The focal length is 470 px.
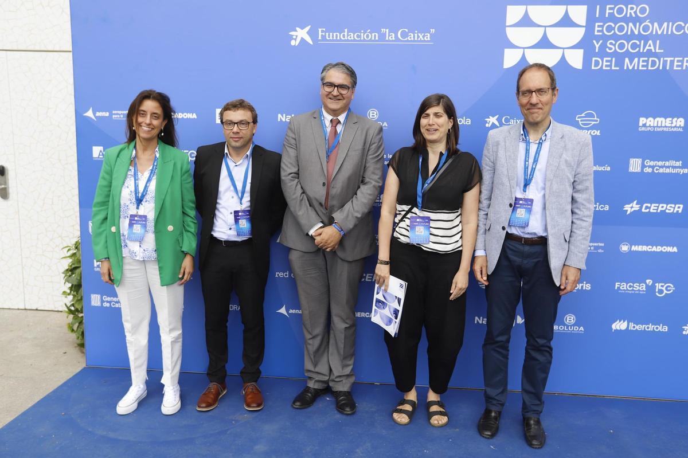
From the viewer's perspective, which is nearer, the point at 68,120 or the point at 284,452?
the point at 284,452

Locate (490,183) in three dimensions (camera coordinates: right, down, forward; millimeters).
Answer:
(765, -236, 2457)

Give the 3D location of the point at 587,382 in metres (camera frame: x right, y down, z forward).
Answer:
(1.55, 0.98, 3.00)

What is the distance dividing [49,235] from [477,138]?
379 cm

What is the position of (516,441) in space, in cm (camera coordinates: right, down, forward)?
(91, 112, 248)

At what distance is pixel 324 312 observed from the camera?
2.83 meters

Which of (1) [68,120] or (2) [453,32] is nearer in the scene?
(2) [453,32]

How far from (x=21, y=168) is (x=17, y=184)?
0.15 m

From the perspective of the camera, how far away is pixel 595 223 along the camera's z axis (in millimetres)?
2854

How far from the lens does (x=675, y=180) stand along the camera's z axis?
2.78 meters

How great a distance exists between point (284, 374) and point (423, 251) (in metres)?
1.39

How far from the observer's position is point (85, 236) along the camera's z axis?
3.18 meters

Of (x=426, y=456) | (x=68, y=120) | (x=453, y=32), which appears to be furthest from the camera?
(x=68, y=120)

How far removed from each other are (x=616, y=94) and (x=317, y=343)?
229 cm

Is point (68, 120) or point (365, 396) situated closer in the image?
point (365, 396)

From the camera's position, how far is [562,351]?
298 cm

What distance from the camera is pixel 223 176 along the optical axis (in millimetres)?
2674

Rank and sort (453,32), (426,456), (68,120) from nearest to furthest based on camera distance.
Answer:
1. (426,456)
2. (453,32)
3. (68,120)

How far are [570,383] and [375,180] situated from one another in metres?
1.83

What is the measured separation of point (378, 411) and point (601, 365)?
146 centimetres

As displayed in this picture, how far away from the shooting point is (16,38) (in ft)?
13.1

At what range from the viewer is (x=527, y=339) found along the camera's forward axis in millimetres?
2475

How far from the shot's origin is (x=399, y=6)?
2.79 m
